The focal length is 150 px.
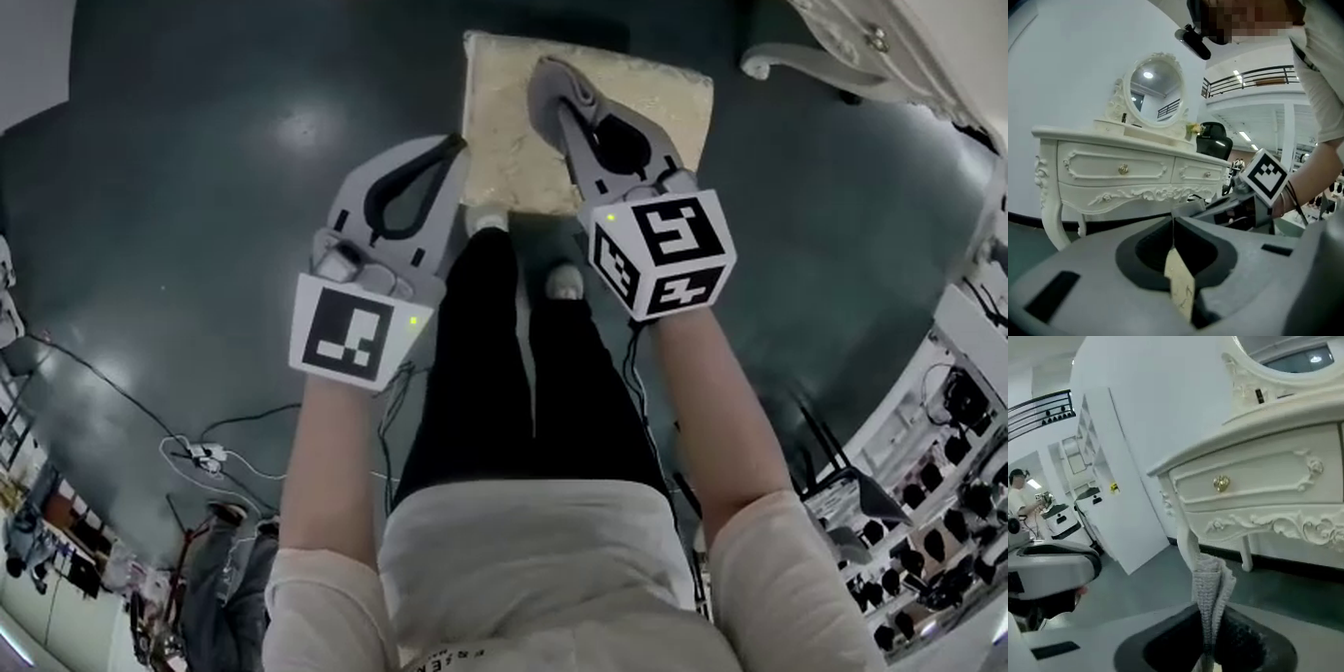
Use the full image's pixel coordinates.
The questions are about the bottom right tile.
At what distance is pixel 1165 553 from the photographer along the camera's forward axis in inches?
59.75

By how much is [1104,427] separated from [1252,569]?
1755 mm

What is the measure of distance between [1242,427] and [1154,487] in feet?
4.076

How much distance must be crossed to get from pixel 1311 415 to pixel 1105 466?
2.097 metres

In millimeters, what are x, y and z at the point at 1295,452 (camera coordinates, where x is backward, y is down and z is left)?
(-168, -83, -168)

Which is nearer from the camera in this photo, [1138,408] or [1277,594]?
[1277,594]

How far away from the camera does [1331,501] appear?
0.146 m

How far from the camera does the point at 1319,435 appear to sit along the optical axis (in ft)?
0.445

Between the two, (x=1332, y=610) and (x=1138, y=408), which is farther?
(x=1138, y=408)

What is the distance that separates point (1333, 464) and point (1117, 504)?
1502mm

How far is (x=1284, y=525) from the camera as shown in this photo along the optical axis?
21.3 centimetres

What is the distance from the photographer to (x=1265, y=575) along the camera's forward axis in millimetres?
701

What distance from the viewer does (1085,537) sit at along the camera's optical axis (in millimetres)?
2438

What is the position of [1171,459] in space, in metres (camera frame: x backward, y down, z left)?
(-0.338, -0.100, 0.012)

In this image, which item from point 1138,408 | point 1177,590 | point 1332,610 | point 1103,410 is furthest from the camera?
point 1103,410

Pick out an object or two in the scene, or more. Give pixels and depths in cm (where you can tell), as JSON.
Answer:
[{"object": "grey cloth", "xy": [1210, 591]}, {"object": "white dressing table", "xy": [1341, 482], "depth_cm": 12.7}]

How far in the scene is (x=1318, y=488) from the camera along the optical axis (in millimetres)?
157

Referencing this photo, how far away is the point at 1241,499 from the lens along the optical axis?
26.4 cm
